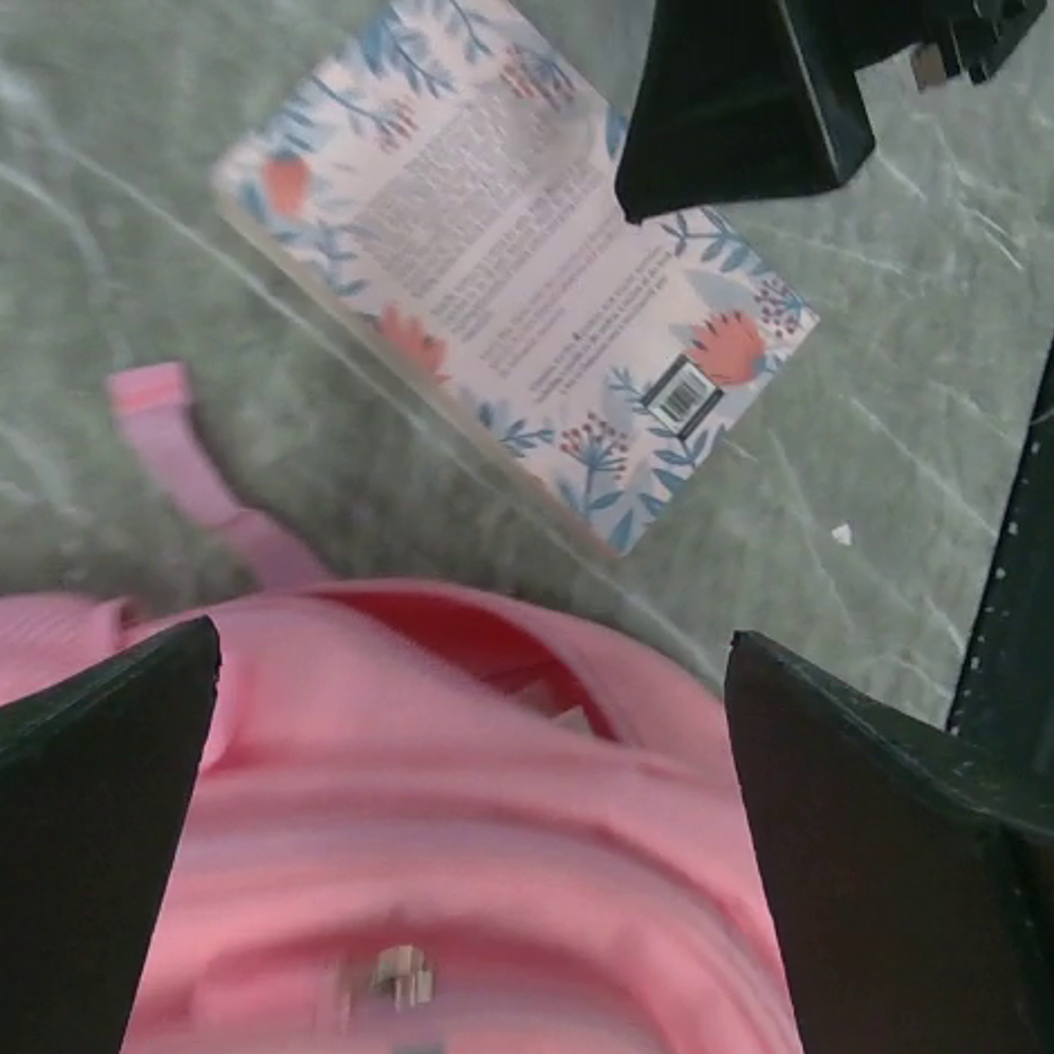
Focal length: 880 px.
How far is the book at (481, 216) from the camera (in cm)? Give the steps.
Physical size ≈ 19.9 cm
Edges: (318, 65), (721, 439)
Size in pixels = √((721 − 318)² + (439 − 65)²) = 550 px
Depth = focal length × physical size ÷ size in pixels = 880 × 19.9 ÷ 550 = 31.8 cm
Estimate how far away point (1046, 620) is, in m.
0.389
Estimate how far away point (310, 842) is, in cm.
18.2
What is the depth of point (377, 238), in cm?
31.2
